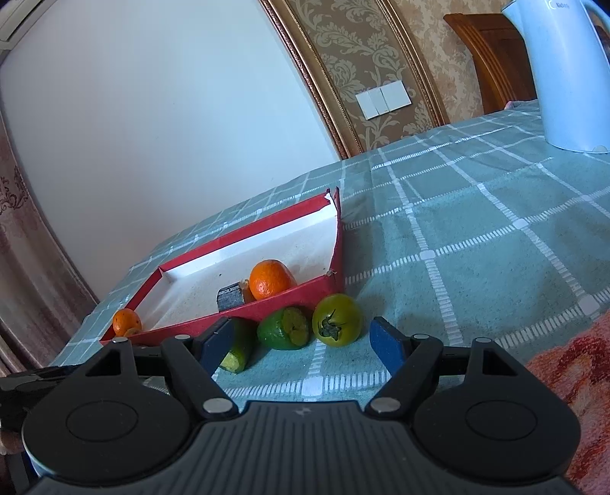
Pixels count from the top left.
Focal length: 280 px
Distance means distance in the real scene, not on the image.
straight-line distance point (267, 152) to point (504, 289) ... 88 cm
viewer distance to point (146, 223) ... 97 cm
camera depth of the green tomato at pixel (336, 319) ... 17 cm
